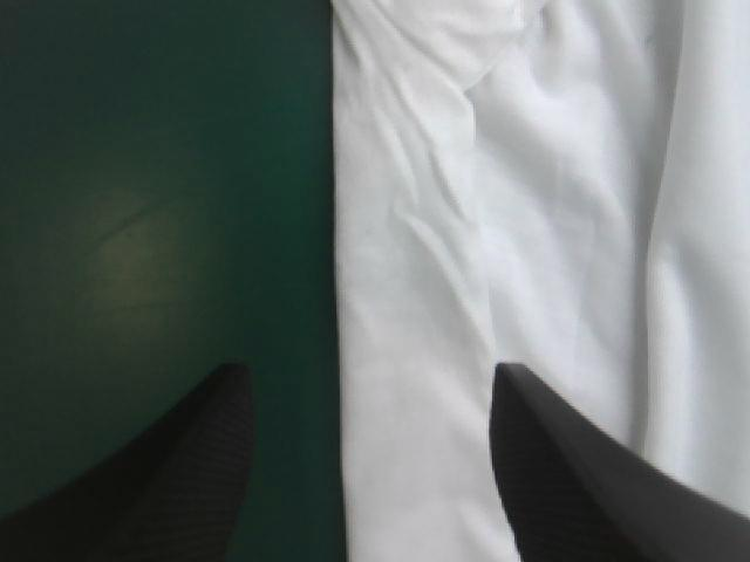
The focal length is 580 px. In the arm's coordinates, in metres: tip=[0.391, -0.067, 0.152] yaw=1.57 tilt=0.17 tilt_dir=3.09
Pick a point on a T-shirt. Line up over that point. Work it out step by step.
T-shirt: pixel (527, 234)
Going straight down, the gripper lands at: (372, 308)
Error right in the picture ≈ 0.049 m
Error up in the picture ≈ 0.023 m
Picture right, in the arm's axes = (cos(yaw), sin(yaw)) = (cos(1.57), sin(1.57)) = (0.001, 1.000)
Picture up, in the arm's axes = (-sin(yaw), cos(yaw)) = (-1.000, 0.001)
Move = error right × picture right + error up × picture up = 0.049 × (0.001, 1.000) + 0.023 × (-1.000, 0.001) = (-0.023, 0.049) m
Goal = tip + move = (0.391, -0.067) + (-0.023, 0.049) = (0.368, -0.018) m
Length of the move = √((-0.023)² + 0.049²) = 0.054 m
Lined up before the move (within 0.02 m)? 0.054 ≥ 0.02, so no
